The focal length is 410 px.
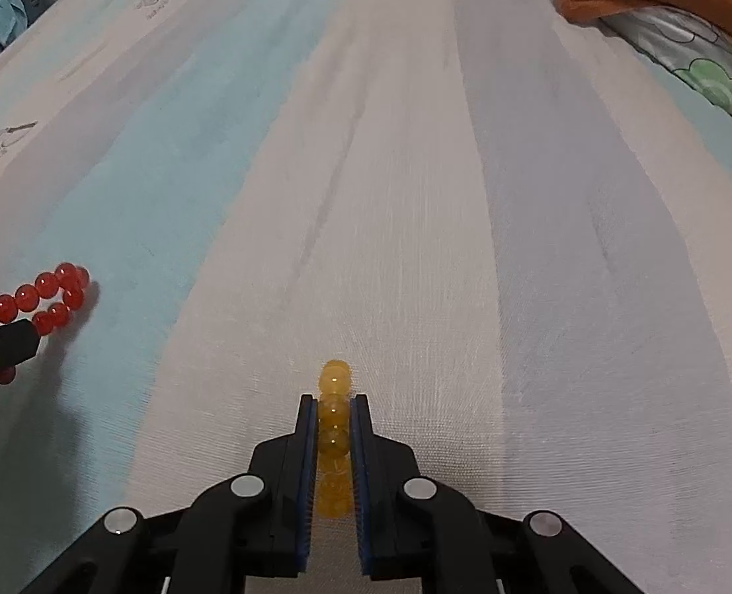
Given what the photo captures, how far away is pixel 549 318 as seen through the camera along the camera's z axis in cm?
18.6

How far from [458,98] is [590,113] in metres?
0.131

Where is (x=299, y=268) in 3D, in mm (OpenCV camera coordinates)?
(-33, -14, 202)

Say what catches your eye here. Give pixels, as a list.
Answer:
- yellow bead bracelet (334, 381)

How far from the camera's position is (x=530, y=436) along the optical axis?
154 mm

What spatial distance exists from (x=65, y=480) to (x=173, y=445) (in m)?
0.063

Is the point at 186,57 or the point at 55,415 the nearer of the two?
the point at 55,415

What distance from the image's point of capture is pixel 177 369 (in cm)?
17.1

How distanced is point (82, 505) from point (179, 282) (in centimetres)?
12.5

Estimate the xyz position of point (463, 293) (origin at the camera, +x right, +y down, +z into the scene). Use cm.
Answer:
(4.7, -0.2, 19.3)

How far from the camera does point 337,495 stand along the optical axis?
110 millimetres

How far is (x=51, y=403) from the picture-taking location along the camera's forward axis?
157mm

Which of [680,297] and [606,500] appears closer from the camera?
[606,500]

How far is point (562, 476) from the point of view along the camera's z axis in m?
0.144

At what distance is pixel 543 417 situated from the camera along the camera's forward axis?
158 millimetres

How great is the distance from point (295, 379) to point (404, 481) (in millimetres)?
100

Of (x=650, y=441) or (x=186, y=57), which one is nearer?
(x=650, y=441)

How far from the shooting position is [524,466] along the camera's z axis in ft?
0.482
